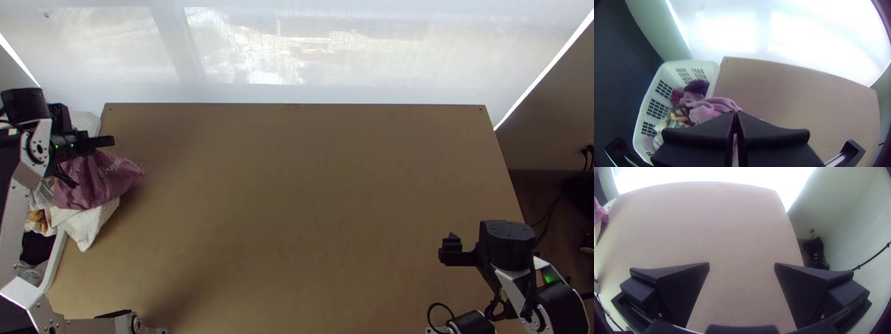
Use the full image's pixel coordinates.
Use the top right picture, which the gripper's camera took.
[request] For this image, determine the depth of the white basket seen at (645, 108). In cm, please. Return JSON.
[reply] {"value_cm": 42.3}
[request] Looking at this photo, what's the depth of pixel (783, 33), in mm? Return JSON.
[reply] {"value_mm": 508}
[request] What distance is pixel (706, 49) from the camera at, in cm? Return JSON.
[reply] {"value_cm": 77.3}
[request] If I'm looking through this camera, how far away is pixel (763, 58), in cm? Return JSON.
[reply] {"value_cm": 72.4}
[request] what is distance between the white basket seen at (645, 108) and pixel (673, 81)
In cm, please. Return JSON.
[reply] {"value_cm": 26.4}
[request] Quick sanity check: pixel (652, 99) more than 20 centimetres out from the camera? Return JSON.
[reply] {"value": true}
